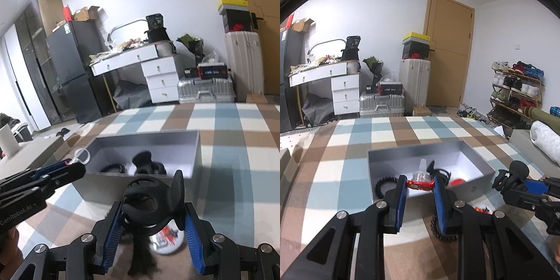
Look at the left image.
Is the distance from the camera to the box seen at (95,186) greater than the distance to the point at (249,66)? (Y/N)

N

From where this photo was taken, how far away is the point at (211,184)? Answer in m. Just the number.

0.204

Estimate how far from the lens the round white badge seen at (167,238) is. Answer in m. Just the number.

0.149

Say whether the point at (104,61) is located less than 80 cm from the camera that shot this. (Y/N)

N

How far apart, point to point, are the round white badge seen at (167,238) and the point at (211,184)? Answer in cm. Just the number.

9.9

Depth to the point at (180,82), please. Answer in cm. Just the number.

131.4

